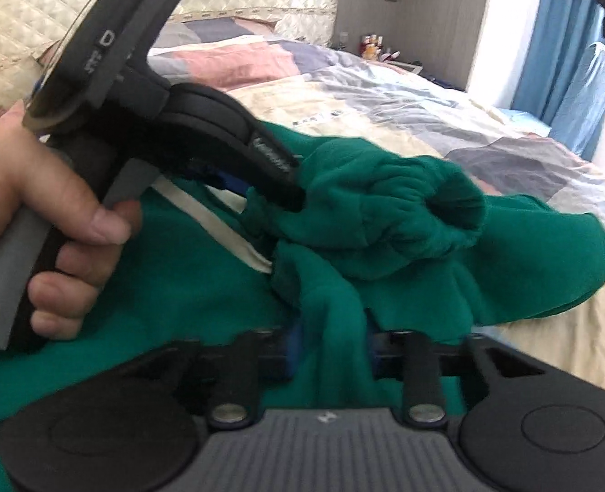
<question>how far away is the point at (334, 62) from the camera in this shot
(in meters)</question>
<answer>0.757</answer>
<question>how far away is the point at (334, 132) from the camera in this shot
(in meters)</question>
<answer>0.501</answer>
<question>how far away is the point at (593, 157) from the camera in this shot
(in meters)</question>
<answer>1.341</answer>
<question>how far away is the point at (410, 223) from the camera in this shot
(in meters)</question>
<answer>0.140</answer>
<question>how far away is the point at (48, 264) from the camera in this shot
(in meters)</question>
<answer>0.115</answer>
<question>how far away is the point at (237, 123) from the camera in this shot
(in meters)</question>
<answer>0.126</answer>
